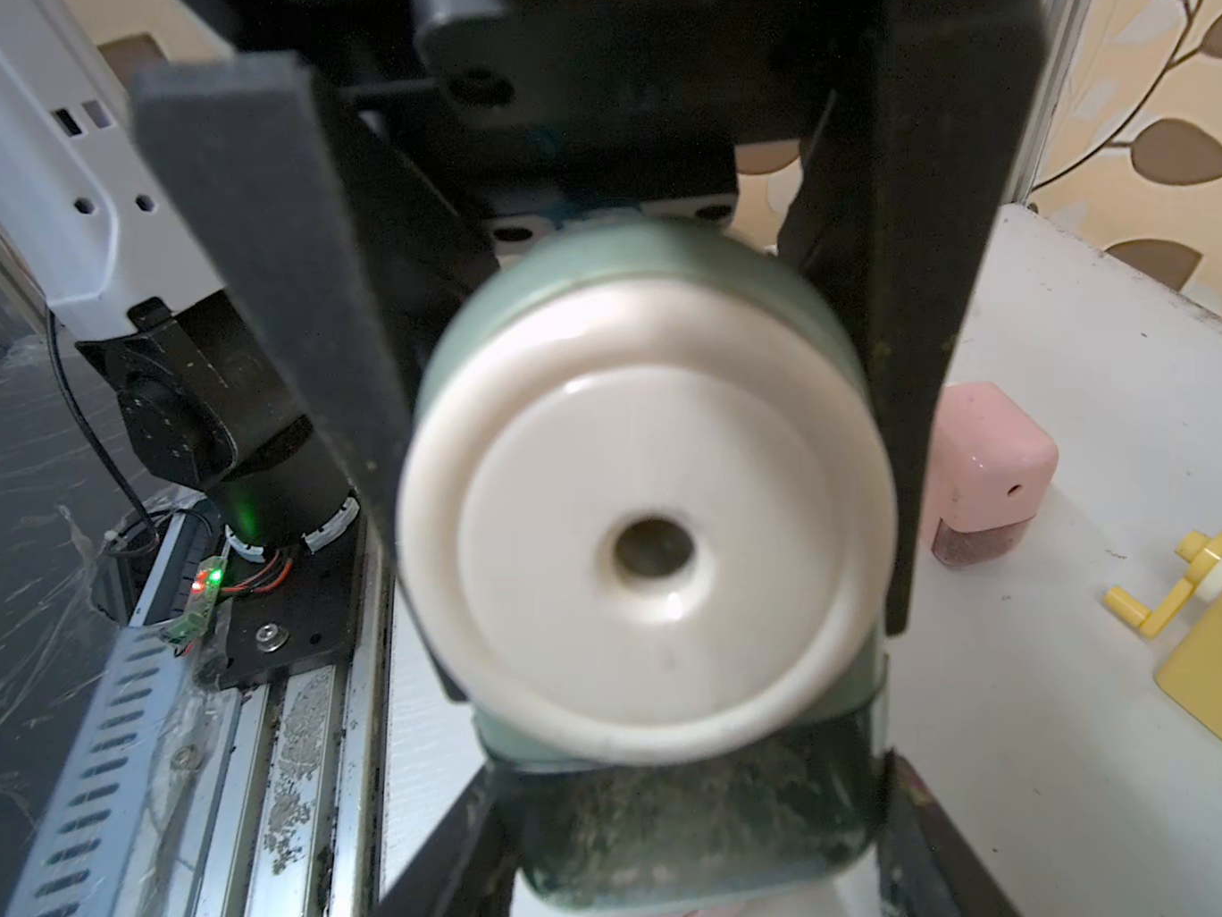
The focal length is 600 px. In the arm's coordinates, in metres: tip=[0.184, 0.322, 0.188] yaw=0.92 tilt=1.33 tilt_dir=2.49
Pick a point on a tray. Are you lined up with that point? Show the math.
Tray: pixel (800, 866)
Where the gripper would land if lowered vertically: (701, 799)
Offset right in the picture ~ 0.015 m
Offset up in the picture ~ -0.007 m
Picture right, in the arm's axes = (cos(yaw), sin(yaw)) = (cos(0.92), sin(0.92)) = (0.606, 0.796)
Picture up, in the arm's axes = (-sin(yaw), cos(yaw)) = (-0.796, 0.606)
Move = offset right * picture right + offset up * picture up = 0.015 * (0.606, 0.796) + (-0.007) * (-0.796, 0.606) = (0.015, 0.008) m
New position = tip + move = (0.184, 0.322) + (0.015, 0.008) = (0.199, 0.330) m
Distance to move = sqrt(0.015**2 + 0.008**2) = 0.017 m
Lined up (within 0.02 m)? 0.017 < 0.02, so yes
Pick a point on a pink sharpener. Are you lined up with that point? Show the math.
Pink sharpener: pixel (983, 468)
Where the gripper would land if lowered vertically: (701, 799)
Offset right in the picture ~ 0.144 m
Offset up in the picture ~ 0.191 m
Picture right, in the arm's axes = (cos(yaw), sin(yaw)) = (cos(0.92), sin(0.92)) = (0.606, 0.796)
Picture up, in the arm's axes = (-sin(yaw), cos(yaw)) = (-0.796, 0.606)
Move = offset right * picture right + offset up * picture up = 0.144 * (0.606, 0.796) + 0.191 * (-0.796, 0.606) = (-0.065, 0.230) m
New position = tip + move = (0.184, 0.322) + (-0.065, 0.230) = (0.119, 0.552) m
Distance to move = sqrt((-0.065)**2 + 0.230**2) = 0.239 m
Lined up (within 0.02 m)? 0.239 >= 0.02, so no
